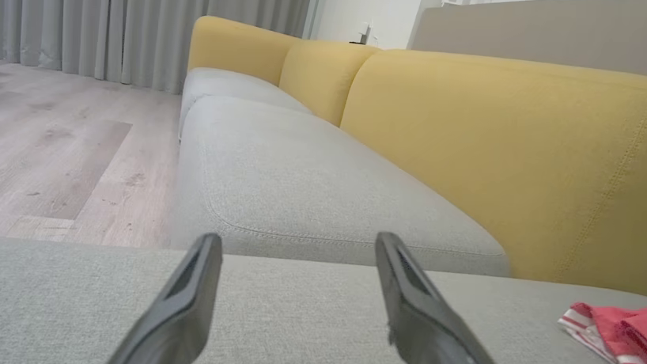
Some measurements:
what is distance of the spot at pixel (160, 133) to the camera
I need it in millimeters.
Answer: 2074 millimeters from the camera.
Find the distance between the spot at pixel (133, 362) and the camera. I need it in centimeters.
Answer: 6.2 centimeters or so.
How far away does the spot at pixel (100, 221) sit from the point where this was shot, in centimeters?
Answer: I'd say 104.2 centimeters.
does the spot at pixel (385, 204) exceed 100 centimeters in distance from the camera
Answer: no
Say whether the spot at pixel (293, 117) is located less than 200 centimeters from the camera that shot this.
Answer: yes
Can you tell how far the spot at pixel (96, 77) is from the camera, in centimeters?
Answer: The spot at pixel (96, 77) sits about 311.0 centimeters away.
